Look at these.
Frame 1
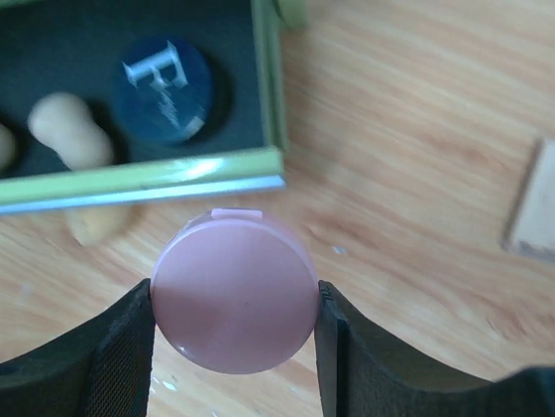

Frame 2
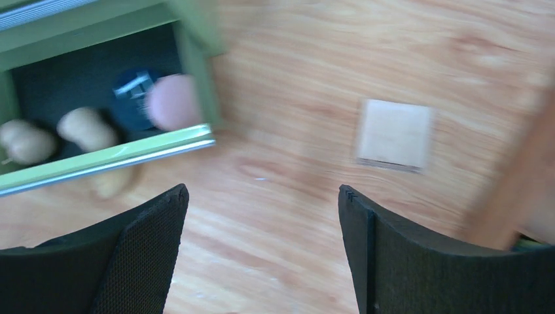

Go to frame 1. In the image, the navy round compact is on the left.
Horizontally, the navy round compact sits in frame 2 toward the left.
